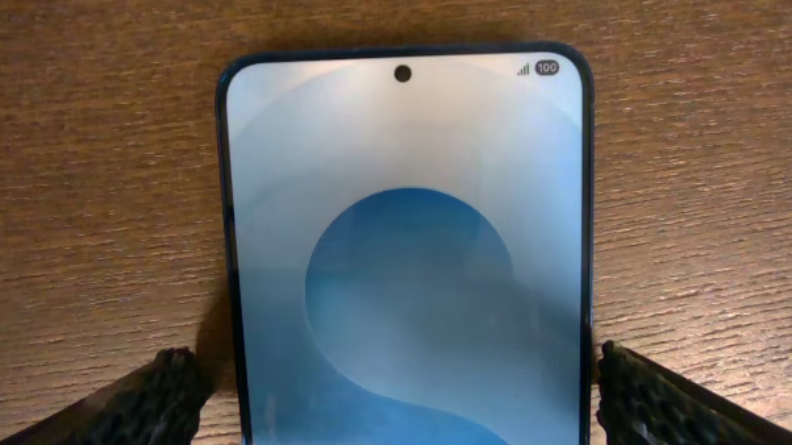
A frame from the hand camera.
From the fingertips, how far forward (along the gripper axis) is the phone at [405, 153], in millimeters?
14mm
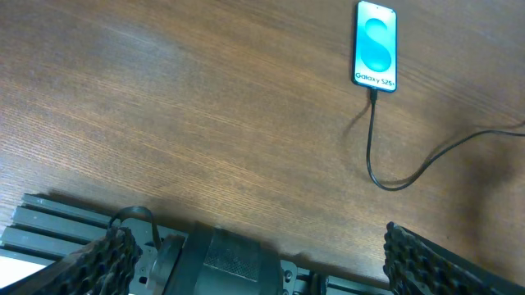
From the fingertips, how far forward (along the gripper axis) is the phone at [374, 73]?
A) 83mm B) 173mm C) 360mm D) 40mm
C) 360mm
